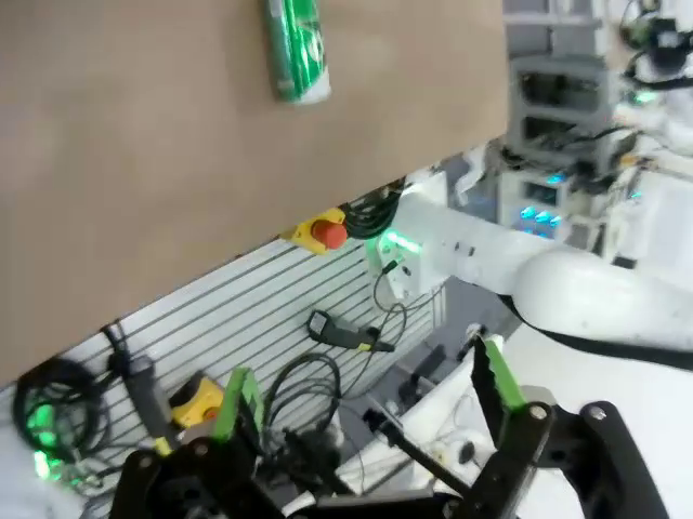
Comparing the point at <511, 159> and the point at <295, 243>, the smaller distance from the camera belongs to the point at <295, 243>.
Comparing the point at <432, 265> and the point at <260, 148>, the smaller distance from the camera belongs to the point at <260, 148>.
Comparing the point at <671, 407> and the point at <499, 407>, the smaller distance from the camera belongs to the point at <499, 407>.
